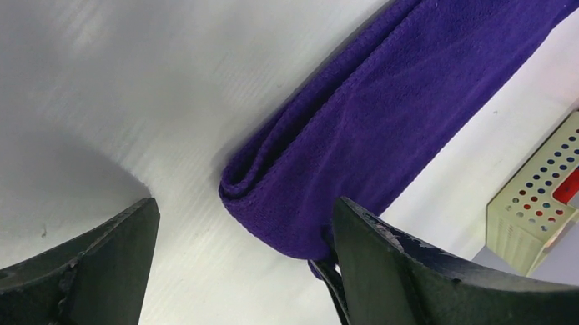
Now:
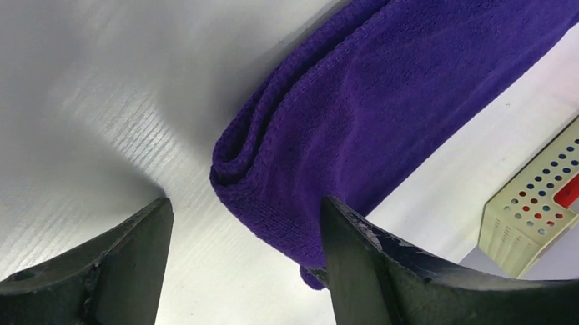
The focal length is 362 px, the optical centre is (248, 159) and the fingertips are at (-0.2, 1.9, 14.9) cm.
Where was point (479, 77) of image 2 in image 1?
[469, 85]
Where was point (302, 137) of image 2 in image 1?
[311, 164]
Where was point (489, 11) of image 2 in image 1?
[466, 37]
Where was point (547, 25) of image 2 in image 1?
[529, 31]
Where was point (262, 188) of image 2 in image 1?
[270, 204]
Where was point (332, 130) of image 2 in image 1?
[335, 153]
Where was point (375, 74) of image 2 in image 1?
[371, 102]
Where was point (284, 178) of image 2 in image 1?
[293, 196]
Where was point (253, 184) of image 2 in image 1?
[259, 205]
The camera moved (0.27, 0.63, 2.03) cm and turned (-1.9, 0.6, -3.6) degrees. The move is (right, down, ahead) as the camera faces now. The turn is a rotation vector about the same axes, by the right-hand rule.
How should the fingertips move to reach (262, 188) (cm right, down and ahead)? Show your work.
In image 1: (270, 204)
Lens distortion: small
Without the rotation = (270, 204) rotated by (1.9, -0.6, 3.6) degrees = (264, 193)
Disparity in y = 193 - 188 = 5 px, too small to triangulate
Estimated depth: about 15.5 cm
Right of the camera = (x - centre x) * depth / focal length = (262 - 248) * 15.5 / 362 = 0.6 cm
Down from the camera = (y - centre y) * depth / focal length = (188 - 159) * 15.5 / 362 = 1.2 cm
From the fingertips = (right, down, depth) - fingertips = (0.6, 1.2, 15.5) - (-0.2, 1.9, 14.9) = (0.8, -0.7, 0.6) cm
Would the fingertips close on that exact spot? maybe
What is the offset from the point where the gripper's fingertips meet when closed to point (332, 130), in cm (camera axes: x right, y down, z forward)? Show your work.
In image 1: (335, 153)
Lens distortion: small
Without the rotation = (335, 153) rotated by (1.9, -0.6, 3.6) degrees = (332, 146)
Disparity in y = 146 - 130 = 16 px
Pixels from centre = 146 - 159 = -13 px
Depth = (focal length * move down - pixels from centre * move ahead) / disparity = (362 * 0.63 - (-13) * 2.03) / 16 = (228.06 - (-26.39)) / 16 = 254.45 / 16 = 15.9 cm
Right of the camera = (x - centre x) * depth / focal length = (332 - 248) * 15.9 / 362 = 3.7 cm
Down from the camera = (y - centre y) * depth / focal length = (130 - 159) * 15.9 / 362 = -1.3 cm
From the fingertips = (right, down, depth) - fingertips = (3.7, -1.3, 15.9) - (-0.2, 1.9, 14.9) = (3.9, -3.2, 1.0) cm
Would the fingertips close on that exact spot? no
